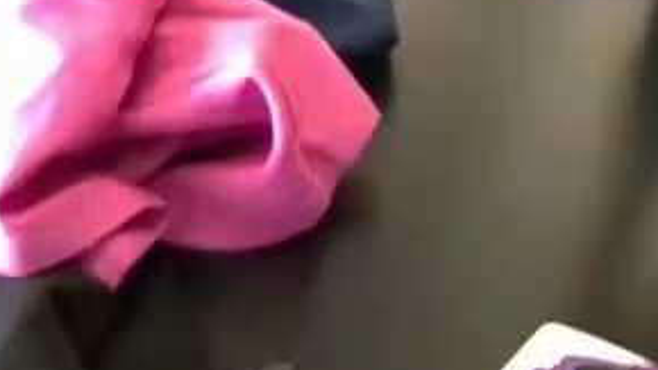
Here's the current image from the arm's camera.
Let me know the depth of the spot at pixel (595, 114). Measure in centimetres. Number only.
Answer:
34.6
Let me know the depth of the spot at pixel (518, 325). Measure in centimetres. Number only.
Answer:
25.3
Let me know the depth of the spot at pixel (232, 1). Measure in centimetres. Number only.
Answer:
32.1
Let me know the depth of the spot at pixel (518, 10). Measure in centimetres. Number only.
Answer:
42.9
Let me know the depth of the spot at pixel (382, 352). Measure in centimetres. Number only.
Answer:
24.8
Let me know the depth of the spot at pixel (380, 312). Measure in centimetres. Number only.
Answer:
26.3
